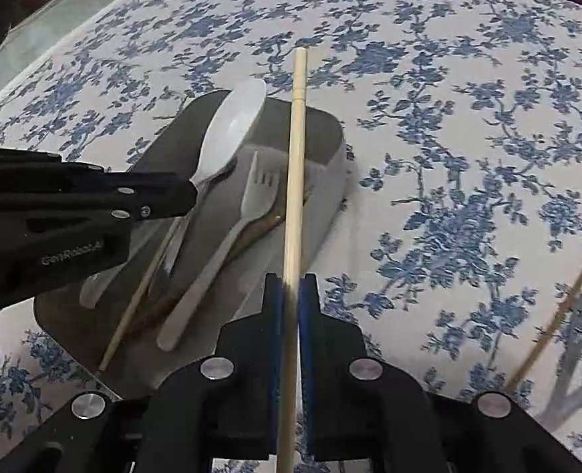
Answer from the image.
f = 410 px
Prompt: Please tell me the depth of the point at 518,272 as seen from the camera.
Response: Roughly 23.4 centimeters.

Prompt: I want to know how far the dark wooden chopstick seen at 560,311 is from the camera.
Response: The dark wooden chopstick seen at 560,311 sits about 21.4 centimeters away.

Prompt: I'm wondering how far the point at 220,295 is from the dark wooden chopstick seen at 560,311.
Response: Just about 21.6 centimeters.

